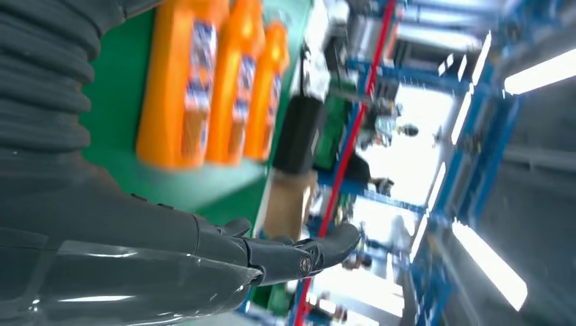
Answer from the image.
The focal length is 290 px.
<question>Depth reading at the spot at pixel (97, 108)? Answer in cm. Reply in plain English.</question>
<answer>33.3 centimeters from the camera.</answer>
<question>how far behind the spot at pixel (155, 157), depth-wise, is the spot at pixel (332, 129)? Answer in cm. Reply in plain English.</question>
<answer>Looks like 256.2 centimeters.</answer>
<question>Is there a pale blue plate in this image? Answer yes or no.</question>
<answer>No.</answer>
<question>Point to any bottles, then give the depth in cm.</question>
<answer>(203, 81), 37.9 centimeters</answer>
